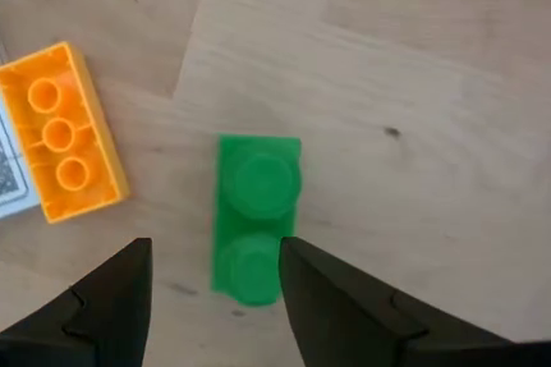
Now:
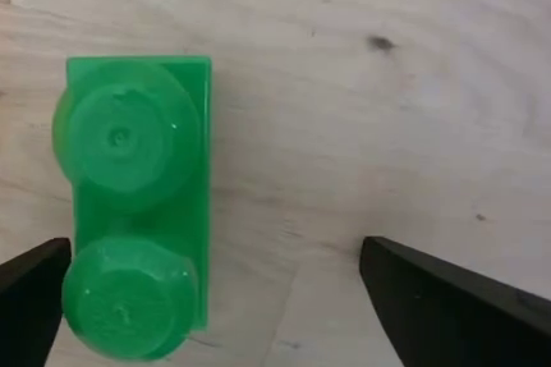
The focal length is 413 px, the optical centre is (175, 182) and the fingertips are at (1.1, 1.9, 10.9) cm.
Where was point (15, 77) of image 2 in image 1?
[168, 140]
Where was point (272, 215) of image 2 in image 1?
[325, 230]
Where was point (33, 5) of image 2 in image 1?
[185, 99]
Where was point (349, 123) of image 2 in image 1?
[374, 177]
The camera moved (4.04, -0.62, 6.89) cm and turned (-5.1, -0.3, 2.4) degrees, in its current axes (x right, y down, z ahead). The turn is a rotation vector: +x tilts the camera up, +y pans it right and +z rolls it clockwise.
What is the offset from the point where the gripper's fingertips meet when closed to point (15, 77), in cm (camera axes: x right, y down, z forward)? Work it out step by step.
In image 1: (168, 140)
Lens distortion: small
Corrected for the turn = (168, 140) rotated by (5.1, 0.3, -2.4) degrees = (168, 103)
Shift in x = 168 − 15 = 153 px
Pixels from centre = 168 − 175 = -7 px
Depth = (focal length × move right − pixels from centre × move ahead) ÷ shift = (413 × 4.04 − (-7) × 6.89) ÷ 153 = (1668.52 − (-48.23)) ÷ 153 = 1716.75 ÷ 153 = 11.2 cm
Right of the camera = (x − centre x) × depth ÷ focal length = (15 − 175) × 11.2 ÷ 413 = -4.3 cm
Down from the camera = (y − centre y) × depth ÷ focal length = (77 − 182) × 11.2 ÷ 413 = -2.8 cm
Offset = (right, down, depth) − fingertips = (-4.3, -2.8, 11.2) − (1.1, 1.9, 10.9) = (-5.4, -4.7, 0.3) cm
Between the fingers? no
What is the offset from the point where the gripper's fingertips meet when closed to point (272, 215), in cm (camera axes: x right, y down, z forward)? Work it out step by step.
In image 1: (325, 230)
Lens distortion: small
Corrected for the turn = (325, 230) rotated by (5.1, 0.3, -2.4) degrees = (328, 187)
Shift in x = 328 − 272 = 56 px
Pixels from centre = 328 − 175 = 153 px
Depth = (focal length × move right − pixels from centre × move ahead) ÷ shift = (413 × 4.04 − 153 × 6.89) ÷ 56 = (1668.52 − 1054.17) ÷ 56 = 614.35 ÷ 56 = 11.0 cm
Right of the camera = (x − centre x) × depth ÷ focal length = (272 − 175) × 11.0 ÷ 413 = 2.6 cm
Down from the camera = (y − centre y) × depth ÷ focal length = (215 − 182) × 11.0 ÷ 413 = 0.9 cm
Offset = (right, down, depth) − fingertips = (2.6, 0.9, 11.0) − (1.1, 1.9, 10.9) = (1.5, -1.0, 0.1) cm
Between the fingers? maybe
